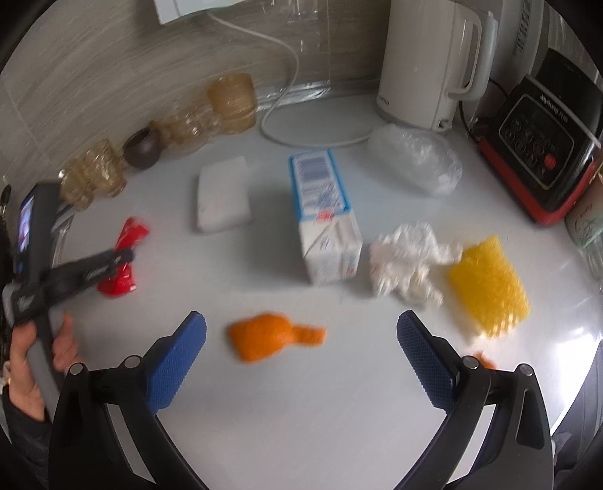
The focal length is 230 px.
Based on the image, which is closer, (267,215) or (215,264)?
(215,264)

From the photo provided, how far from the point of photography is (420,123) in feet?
0.977

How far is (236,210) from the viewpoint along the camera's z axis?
0.780 feet

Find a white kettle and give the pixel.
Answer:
(426, 64)

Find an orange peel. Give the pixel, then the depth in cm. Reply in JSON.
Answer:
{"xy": [268, 336], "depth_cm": 18.1}

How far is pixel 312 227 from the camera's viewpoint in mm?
167

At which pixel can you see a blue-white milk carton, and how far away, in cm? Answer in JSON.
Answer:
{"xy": [324, 219], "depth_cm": 16.8}

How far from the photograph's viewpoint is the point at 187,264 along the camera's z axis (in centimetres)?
23.2

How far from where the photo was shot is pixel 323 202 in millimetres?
175

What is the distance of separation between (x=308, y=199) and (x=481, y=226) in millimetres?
229

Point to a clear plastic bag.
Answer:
(418, 158)

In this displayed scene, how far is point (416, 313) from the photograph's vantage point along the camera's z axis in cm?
19.1

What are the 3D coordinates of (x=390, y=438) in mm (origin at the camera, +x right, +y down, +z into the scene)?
(76, 163, 137)

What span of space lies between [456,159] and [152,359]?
352 mm

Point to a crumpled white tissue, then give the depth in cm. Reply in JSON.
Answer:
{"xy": [407, 264], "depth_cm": 17.1}

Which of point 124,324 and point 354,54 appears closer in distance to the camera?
point 124,324

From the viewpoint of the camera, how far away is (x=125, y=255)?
213 mm

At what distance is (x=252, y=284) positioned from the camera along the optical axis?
0.217m

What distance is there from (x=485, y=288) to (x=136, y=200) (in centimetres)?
45.9

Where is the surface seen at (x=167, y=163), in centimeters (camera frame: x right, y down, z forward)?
(-22.4, -14.3, 32.6)

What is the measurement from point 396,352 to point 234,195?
0.750 feet

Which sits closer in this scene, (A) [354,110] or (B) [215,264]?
(B) [215,264]
